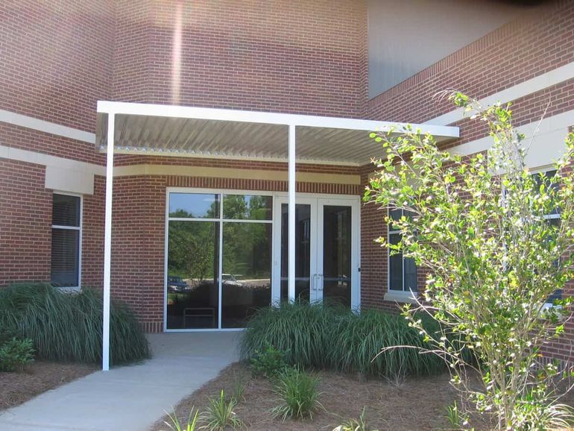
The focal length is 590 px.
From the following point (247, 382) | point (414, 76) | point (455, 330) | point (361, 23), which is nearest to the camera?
point (455, 330)

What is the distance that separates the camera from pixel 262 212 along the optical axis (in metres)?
12.0

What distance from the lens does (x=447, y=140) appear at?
9.55m

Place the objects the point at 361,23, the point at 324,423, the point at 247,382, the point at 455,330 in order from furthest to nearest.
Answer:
the point at 361,23 > the point at 247,382 > the point at 324,423 > the point at 455,330

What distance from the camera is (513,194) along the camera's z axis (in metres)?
4.51

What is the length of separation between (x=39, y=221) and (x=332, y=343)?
5.98 m

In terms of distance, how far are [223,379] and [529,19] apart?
6.34 metres

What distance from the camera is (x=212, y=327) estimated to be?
11609 mm

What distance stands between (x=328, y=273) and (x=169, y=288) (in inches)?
128

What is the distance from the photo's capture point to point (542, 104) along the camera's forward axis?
25.6ft

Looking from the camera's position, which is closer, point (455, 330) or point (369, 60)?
point (455, 330)

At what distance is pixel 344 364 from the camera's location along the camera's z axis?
24.4ft

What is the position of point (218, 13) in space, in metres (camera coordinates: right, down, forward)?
(-1.38, -4.09, 11.98)

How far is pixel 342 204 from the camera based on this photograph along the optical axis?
12.5 meters

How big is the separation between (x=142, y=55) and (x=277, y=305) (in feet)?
19.8

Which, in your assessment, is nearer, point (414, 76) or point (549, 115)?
point (549, 115)

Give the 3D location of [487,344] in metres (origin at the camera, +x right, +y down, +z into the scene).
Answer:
(1.53, 0.99, 4.52)

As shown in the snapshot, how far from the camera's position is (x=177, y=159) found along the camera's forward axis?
1146 centimetres

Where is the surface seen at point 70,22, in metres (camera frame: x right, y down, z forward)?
(-4.08, -3.63, 11.18)

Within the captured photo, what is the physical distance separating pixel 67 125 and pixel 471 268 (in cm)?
896

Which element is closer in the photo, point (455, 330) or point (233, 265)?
point (455, 330)

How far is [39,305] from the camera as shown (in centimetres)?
821

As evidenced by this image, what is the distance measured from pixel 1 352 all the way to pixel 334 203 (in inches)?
281
